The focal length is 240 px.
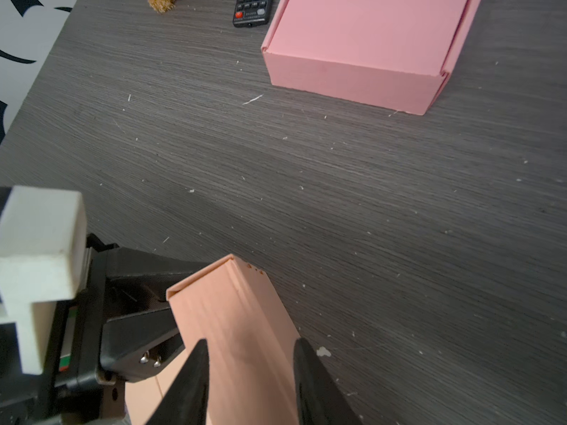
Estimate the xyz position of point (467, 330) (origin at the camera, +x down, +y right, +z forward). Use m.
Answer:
(0.077, 0.126, 0.184)

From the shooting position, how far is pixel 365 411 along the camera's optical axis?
0.183 m

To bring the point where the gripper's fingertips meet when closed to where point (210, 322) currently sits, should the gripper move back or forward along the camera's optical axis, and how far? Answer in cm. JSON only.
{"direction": "forward", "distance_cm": 2.0}

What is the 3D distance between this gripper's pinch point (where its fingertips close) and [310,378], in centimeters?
3.0

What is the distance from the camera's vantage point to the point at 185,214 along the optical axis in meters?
0.249

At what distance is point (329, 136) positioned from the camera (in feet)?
0.775

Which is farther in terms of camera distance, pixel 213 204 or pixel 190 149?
pixel 190 149

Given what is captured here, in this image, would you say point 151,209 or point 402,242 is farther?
point 151,209

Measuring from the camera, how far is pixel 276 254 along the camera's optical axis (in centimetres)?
22.0

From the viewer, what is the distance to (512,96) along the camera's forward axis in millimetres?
214

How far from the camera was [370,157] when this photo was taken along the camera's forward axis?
0.224m

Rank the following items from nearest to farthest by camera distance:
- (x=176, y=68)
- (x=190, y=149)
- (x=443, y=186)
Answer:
1. (x=443, y=186)
2. (x=190, y=149)
3. (x=176, y=68)

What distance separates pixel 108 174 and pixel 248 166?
0.195 metres

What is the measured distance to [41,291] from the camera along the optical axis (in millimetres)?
74

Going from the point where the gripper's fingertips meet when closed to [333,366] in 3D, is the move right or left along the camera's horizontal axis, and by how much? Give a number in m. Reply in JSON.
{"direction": "right", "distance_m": 0.051}

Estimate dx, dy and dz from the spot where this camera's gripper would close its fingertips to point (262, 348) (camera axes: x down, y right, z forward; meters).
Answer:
(0.006, 0.004, 0.014)

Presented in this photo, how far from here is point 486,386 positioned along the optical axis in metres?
0.175

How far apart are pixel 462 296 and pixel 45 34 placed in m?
0.733

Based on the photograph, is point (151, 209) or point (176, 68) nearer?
point (151, 209)

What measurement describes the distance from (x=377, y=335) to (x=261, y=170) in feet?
0.545

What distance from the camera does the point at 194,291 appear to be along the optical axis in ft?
0.388

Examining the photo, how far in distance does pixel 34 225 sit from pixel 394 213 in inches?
8.76

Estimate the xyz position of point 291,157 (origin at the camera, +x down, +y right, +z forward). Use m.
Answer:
(-0.051, 0.006, 0.239)

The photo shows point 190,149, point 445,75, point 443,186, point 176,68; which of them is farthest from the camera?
point 176,68

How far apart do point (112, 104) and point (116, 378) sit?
1.095 ft

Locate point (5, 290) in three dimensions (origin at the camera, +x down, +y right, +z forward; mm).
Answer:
(24, -92, 67)

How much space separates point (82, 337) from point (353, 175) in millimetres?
221
